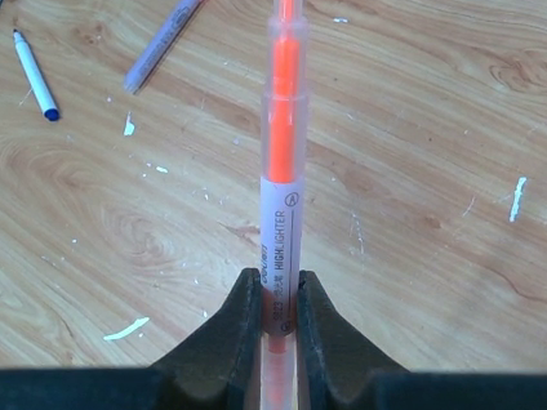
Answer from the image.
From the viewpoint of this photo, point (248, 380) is 9 centimeters away.
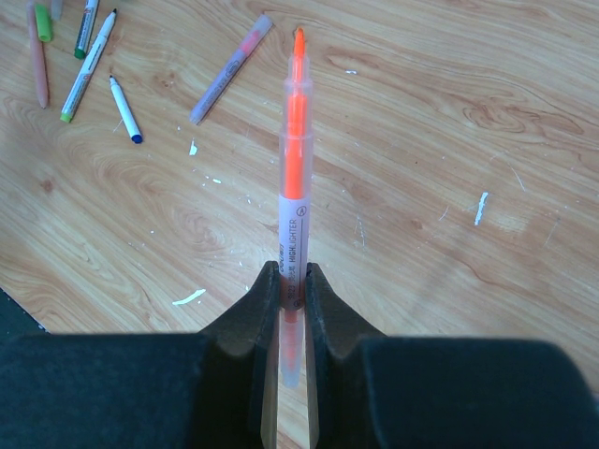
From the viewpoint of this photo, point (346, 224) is 29 centimeters away.
